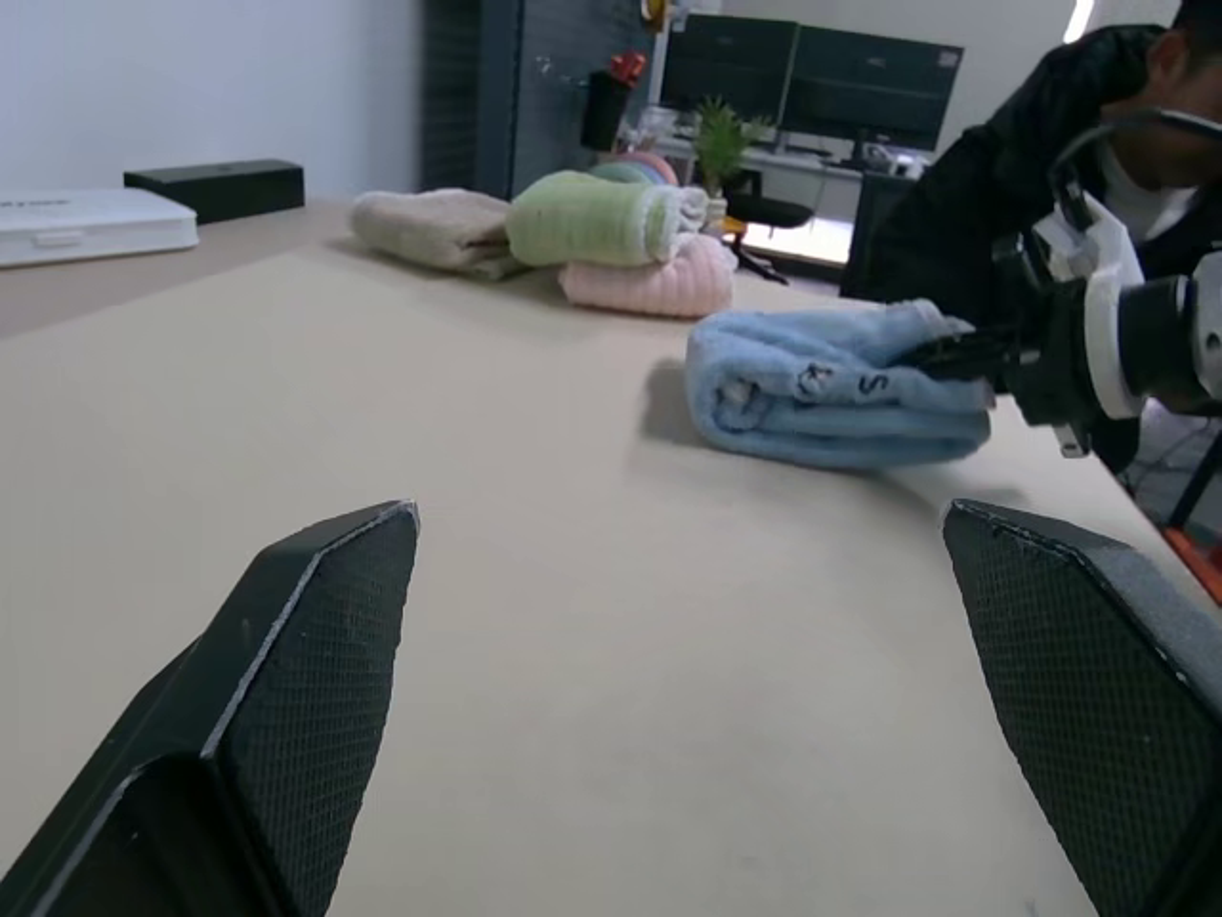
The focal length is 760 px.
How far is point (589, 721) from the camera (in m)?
0.20
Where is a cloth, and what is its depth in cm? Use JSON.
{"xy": [791, 386], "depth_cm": 36.5}
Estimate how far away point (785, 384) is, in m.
0.36
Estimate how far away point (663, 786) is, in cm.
18.4
